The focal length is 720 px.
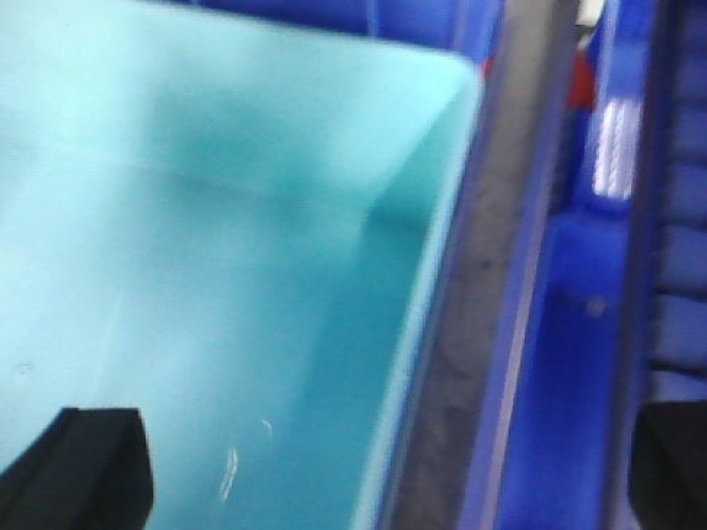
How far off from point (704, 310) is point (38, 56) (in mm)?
302

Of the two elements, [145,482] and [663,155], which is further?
[663,155]

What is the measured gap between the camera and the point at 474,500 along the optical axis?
9.93 inches

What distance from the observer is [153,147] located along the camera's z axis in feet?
1.052

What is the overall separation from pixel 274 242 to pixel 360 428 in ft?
0.298

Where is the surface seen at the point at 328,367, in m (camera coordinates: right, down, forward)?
(-0.010, 0.041, 0.290)

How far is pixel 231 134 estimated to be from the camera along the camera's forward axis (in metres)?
0.298

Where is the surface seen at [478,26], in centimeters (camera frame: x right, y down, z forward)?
(5.0, -9.6, 28.8)

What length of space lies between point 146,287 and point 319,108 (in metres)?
0.106

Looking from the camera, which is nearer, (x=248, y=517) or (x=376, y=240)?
(x=248, y=517)

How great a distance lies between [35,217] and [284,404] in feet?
0.470

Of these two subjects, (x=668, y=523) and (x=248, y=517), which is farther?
(x=248, y=517)

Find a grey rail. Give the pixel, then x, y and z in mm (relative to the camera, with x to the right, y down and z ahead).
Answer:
(496, 296), at (56, 12, 282)

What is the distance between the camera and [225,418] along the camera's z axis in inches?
11.05

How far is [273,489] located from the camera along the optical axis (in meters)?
0.269

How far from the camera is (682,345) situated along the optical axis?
0.314 m

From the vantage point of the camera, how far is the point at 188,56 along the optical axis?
27.1 centimetres

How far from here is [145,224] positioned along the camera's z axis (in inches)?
12.72
